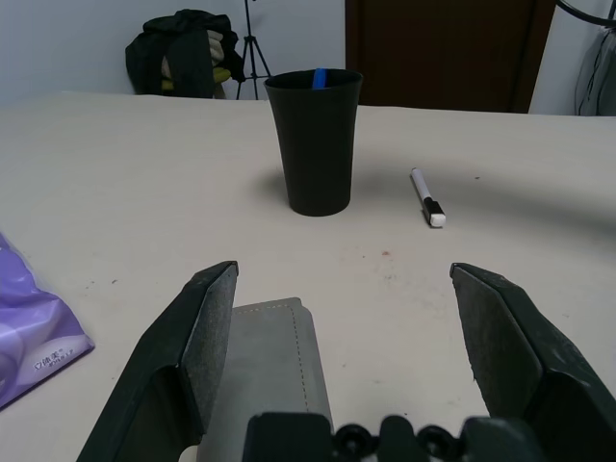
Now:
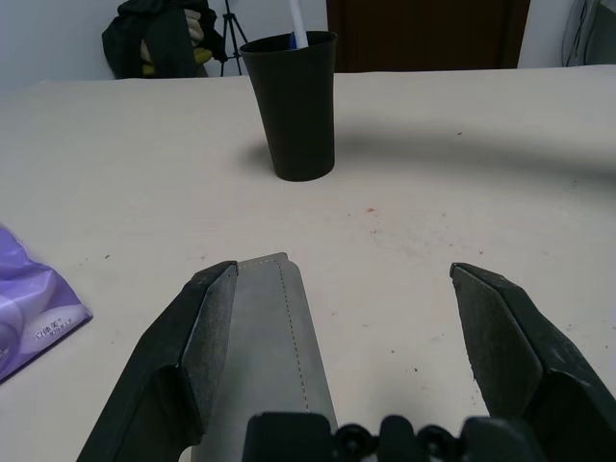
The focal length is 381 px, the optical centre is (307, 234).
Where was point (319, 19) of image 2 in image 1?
[337, 50]
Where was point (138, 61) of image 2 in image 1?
[158, 76]
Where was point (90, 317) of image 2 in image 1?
[92, 347]
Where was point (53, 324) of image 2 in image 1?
[53, 355]
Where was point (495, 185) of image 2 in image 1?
[513, 237]
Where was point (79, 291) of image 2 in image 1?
[83, 320]
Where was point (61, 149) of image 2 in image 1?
[76, 163]
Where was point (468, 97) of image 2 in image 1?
[485, 141]
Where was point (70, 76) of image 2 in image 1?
[91, 87]
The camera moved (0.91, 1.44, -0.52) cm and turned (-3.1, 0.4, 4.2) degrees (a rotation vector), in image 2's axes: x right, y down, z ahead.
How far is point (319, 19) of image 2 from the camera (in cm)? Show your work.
Same point in image 1: (337, 50)
Lens distortion: small
Corrected for the turn = (337, 50) rotated by (3.1, -0.4, -4.2) degrees = (320, 22)
Shift in y = 22 − 19 = 3 px, too small to triangulate
Depth ≈ 224.1 cm
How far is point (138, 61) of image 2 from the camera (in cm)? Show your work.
Same point in image 1: (158, 76)
Lens distortion: small
Corrected for the turn = (158, 76) rotated by (3.1, -0.4, -4.2) degrees = (139, 63)
Shift in y = 63 − 61 = 2 px, too small to triangulate
Depth ≈ 157.1 cm
